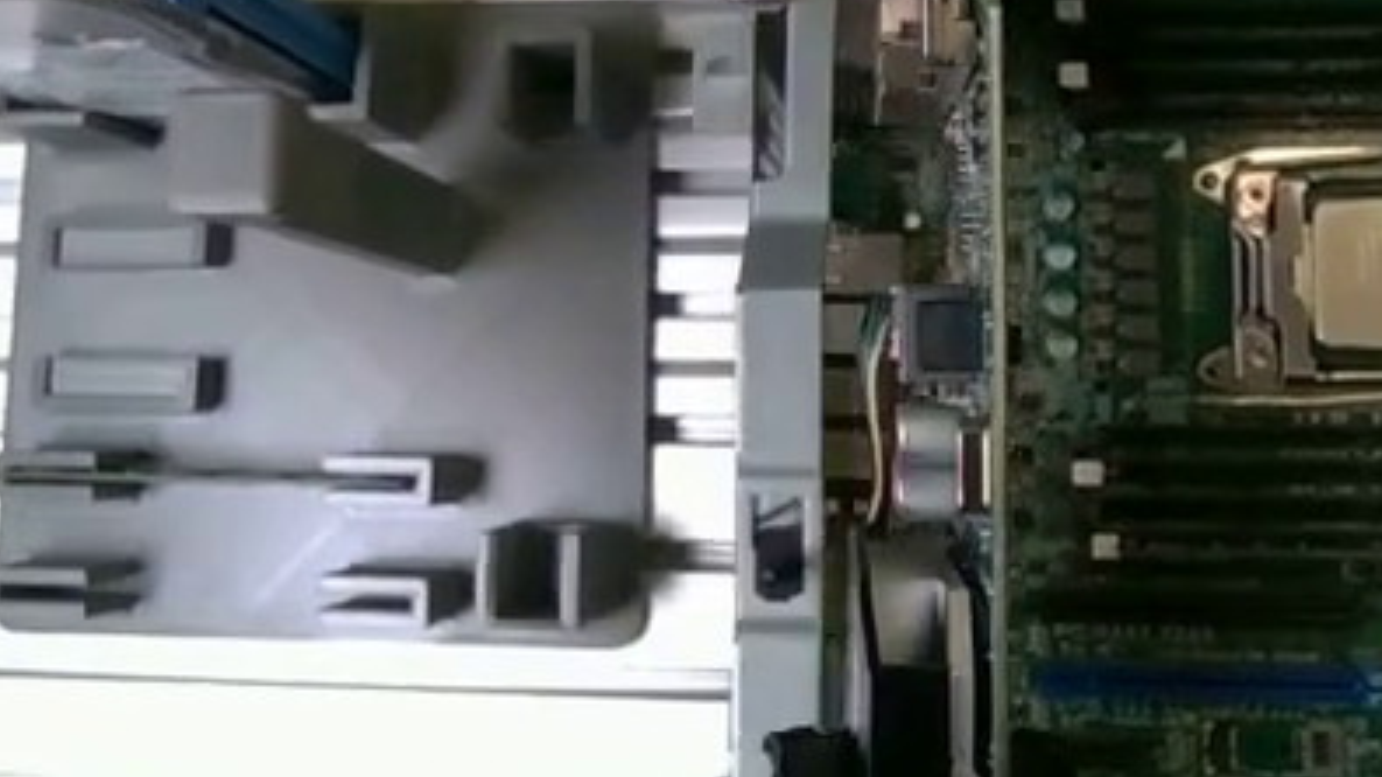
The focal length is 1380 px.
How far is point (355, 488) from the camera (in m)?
0.41
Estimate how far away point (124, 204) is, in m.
0.46
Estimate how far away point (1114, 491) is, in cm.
39.6
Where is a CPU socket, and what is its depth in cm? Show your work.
Location: (1376, 253)
Endpoints: (1372, 148), (1381, 400)
Apparent span = sqrt((1381 - 1372)^2 + (400 - 148)^2) = 252 px
Physical span: about 7.3 cm
Depth = focal length * physical span / apparent span = 1380 * 7.3 / 252 = 40.0 cm
